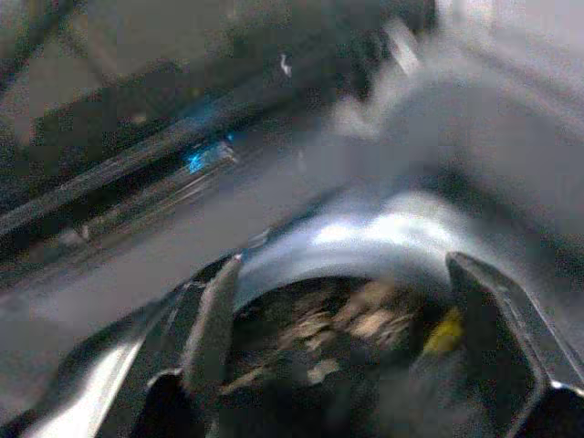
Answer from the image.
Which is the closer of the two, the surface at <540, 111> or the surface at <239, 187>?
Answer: The surface at <540, 111>.
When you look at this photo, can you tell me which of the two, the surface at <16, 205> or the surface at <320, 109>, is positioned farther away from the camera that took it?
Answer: The surface at <320, 109>.
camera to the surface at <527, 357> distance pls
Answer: 0.068 m.
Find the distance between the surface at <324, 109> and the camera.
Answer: 0.249 m.
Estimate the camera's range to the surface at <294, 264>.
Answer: 0.383 m.
